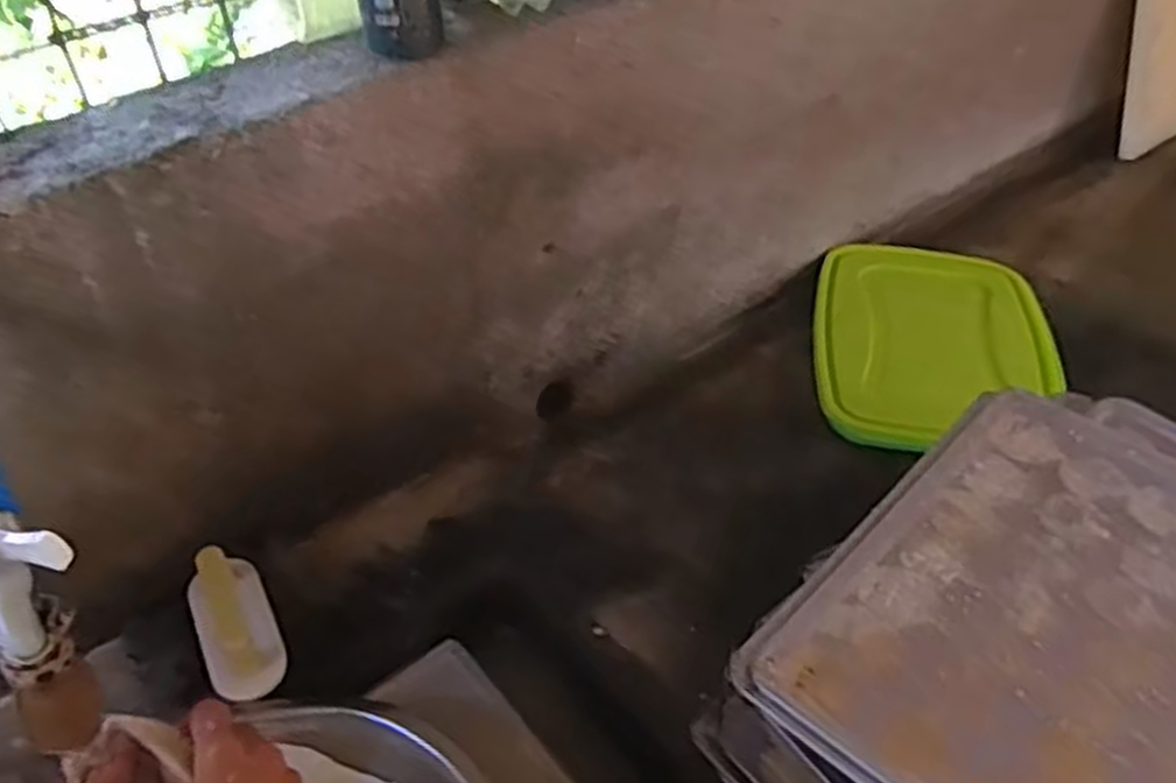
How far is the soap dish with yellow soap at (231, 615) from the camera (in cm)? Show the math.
Endpoints: (211, 546), (259, 701)
True size ≈ 12.8 cm
Size in pixels = sqrt((259 - 211)^2 + (701 - 546)^2) = 162 px
Focal length ≈ 930 px
Distance from the camera = focal length * true size / size in pixels = 930 * 12.8 / 162 = 73.5 cm
